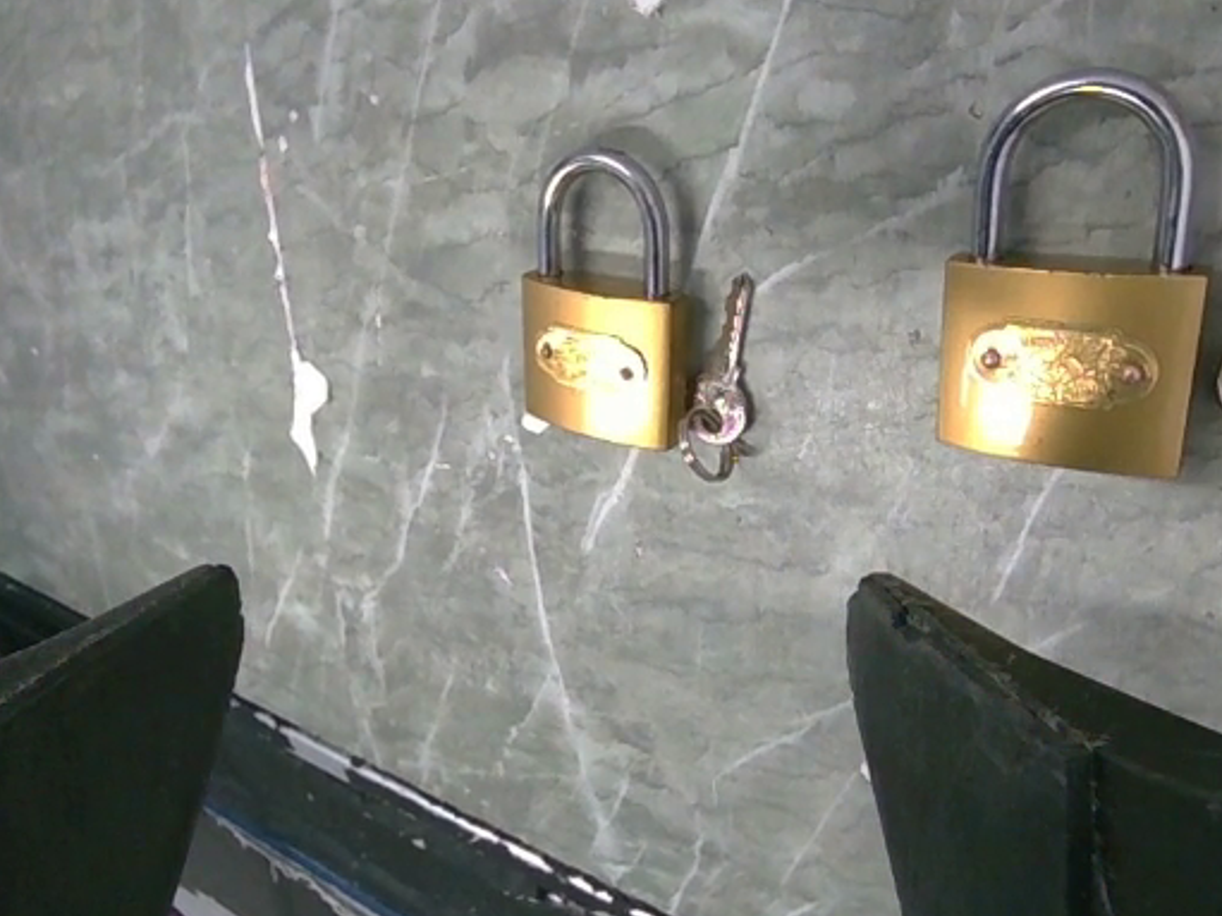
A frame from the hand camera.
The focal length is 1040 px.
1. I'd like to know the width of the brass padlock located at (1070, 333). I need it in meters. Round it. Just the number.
0.03
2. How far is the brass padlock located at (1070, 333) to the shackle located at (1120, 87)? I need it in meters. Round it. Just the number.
0.03
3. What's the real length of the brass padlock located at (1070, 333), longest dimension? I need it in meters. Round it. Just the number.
0.06
